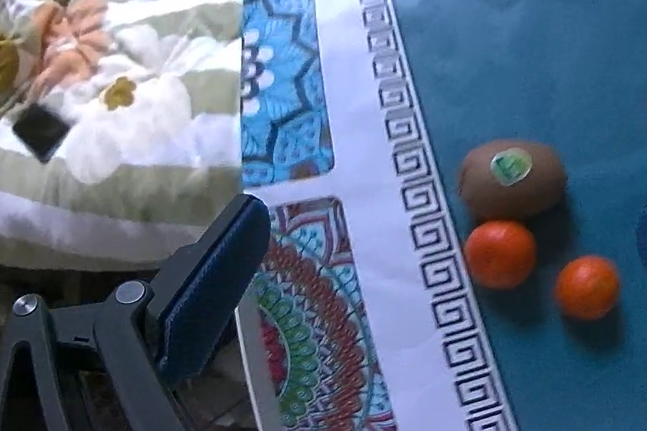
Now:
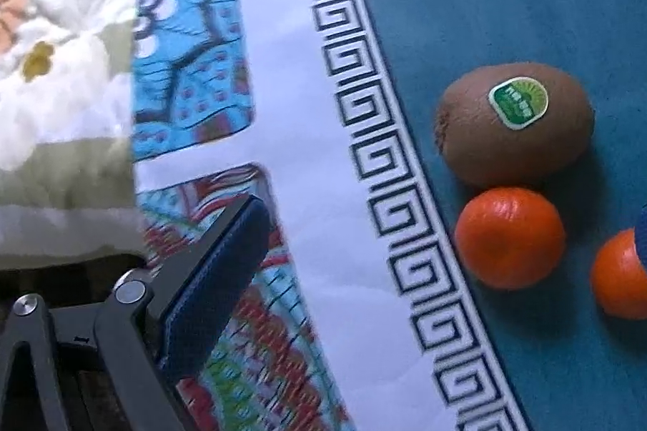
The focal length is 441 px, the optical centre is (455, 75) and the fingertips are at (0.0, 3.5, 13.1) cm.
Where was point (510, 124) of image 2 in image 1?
[502, 182]
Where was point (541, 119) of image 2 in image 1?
[524, 180]
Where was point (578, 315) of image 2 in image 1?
[544, 312]
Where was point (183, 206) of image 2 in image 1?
[279, 221]
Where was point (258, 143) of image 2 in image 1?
[336, 182]
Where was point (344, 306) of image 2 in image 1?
[387, 294]
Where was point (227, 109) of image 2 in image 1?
[315, 157]
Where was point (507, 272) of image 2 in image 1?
[496, 277]
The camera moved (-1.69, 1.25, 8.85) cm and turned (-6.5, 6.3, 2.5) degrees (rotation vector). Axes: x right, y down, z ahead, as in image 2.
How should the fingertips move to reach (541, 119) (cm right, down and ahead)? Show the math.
Same point in image 1: (524, 180)
Lens distortion: small
With the camera's turn undone = (524, 180) rotated by (6.5, -6.3, -2.5) degrees = (477, 125)
Parallax in x = 477 - 541 = -64 px
Pixels from centre = 477 - 455 = 22 px
Depth = (focal length · move right - pixels from centre · move ahead) / parallax = (441 · (-1.69) - 22 · 8.85) / (-64) = (-745.29 - 194.7) / (-64) = -939.99 / (-64) = 14.7 cm
Right of the camera = (x - centre x) · depth / focal length = (541 - 455) · 14.7 / 441 = 2.9 cm
Down from the camera = (y - centre y) · depth / focal length = (119 - 75) · 14.7 / 441 = 1.5 cm
Offset = (right, down, depth) - fingertips = (2.9, 1.5, 14.7) - (0.0, 3.5, 13.1) = (2.9, -2.0, 1.6) cm
Would the fingertips close on that exact spot? no
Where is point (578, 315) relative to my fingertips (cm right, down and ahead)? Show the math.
Same point in image 1: (544, 312)
Lens distortion: large, but it has little effect on this depth
With the camera's turn undone = (544, 312) rotated by (6.5, -6.3, -2.5) degrees = (500, 245)
Parallax in x = 500 - 578 = -78 px
Pixels from centre = 500 - 455 = 45 px
Depth = (focal length · move right - pixels from centre · move ahead) / parallax = (441 · (-1.69) - 45 · 8.85) / (-78) = (-745.29 - 398.25) / (-78) = -1143.54 / (-78) = 14.7 cm
Right of the camera ≈ 4.7 cm
Down from the camera ≈ 9.3 cm
Offset = (right, down, depth) - fingertips = (4.7, 9.3, 14.7) - (0.0, 3.5, 13.1) = (4.7, 5.8, 1.6) cm
Would the fingertips close on that exact spot? no
